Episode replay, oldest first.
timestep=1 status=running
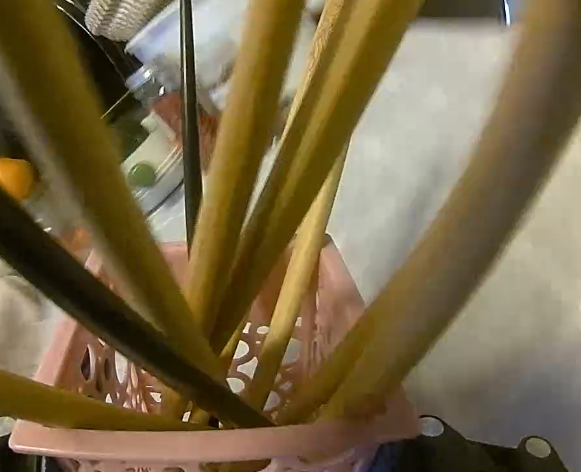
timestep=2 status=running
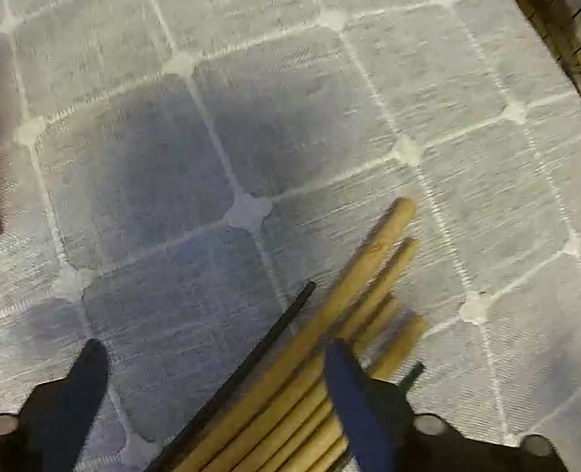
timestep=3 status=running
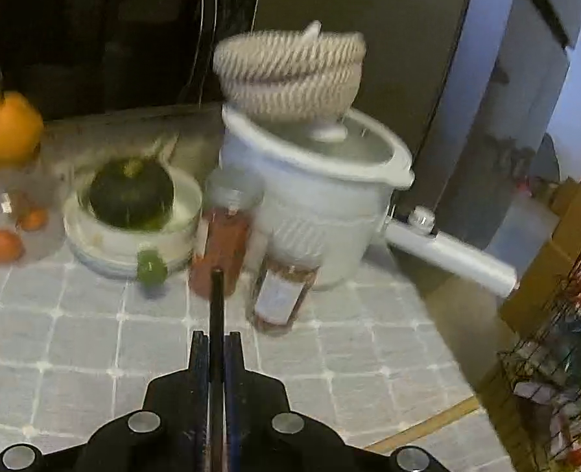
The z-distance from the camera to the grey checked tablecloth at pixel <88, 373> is 32.4 cm.
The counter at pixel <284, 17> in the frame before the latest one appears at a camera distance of 16.3 cm.
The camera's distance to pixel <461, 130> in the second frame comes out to 16.5 cm.
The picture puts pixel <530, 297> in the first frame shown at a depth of 15.0 cm.
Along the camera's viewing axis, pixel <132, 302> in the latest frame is 40.9 cm out.
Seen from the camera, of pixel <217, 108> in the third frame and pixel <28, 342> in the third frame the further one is pixel <217, 108> in the third frame.
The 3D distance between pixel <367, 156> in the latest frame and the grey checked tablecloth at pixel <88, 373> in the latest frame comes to 37.7 cm.
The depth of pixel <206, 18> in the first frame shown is 38.3 cm.
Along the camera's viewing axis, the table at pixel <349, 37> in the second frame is 16.5 cm out.
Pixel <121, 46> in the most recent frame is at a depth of 44.3 cm.
